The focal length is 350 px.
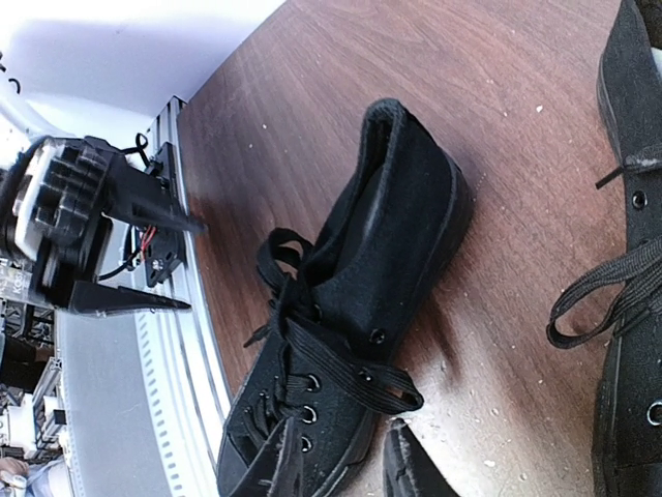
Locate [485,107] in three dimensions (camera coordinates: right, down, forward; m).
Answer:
(0.093, -0.086, 0.193)

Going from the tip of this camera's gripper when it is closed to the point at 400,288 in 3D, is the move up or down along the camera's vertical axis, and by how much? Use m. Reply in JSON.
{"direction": "up", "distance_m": 0.036}

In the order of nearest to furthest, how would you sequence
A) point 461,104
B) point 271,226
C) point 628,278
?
point 628,278 → point 461,104 → point 271,226

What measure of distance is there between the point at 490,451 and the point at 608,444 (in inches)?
2.46

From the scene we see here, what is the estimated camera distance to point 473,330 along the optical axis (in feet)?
0.544

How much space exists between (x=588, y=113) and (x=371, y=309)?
16.3 cm

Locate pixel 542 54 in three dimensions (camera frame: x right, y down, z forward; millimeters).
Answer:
(133, -124, 177)

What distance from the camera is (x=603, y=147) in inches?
5.74

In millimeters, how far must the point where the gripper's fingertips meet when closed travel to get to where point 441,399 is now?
93

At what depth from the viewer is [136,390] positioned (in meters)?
0.327

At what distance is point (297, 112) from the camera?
292 mm

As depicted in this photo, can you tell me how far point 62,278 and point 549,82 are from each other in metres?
0.321

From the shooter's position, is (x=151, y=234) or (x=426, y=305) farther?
(x=151, y=234)

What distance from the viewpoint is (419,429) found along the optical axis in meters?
0.165

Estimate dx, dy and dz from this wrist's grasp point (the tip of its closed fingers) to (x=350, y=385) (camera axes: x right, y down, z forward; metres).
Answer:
(0.004, 0.002, 0.044)

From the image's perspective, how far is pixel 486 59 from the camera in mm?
200

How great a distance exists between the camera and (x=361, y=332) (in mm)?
146

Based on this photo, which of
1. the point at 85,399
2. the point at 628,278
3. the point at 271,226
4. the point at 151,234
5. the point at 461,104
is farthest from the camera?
the point at 85,399

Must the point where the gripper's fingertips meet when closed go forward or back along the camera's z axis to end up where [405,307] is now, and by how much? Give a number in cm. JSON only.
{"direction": "forward", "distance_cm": 6.2}

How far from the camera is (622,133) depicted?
111mm

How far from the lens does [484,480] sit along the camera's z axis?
138 mm

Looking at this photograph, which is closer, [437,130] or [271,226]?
[437,130]

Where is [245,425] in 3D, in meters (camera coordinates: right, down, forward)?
(-0.051, 0.100, 0.176)

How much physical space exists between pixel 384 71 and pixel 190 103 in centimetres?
31.7

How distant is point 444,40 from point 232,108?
24.1cm

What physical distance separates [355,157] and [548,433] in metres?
0.206

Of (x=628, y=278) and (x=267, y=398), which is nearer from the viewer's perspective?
(x=628, y=278)
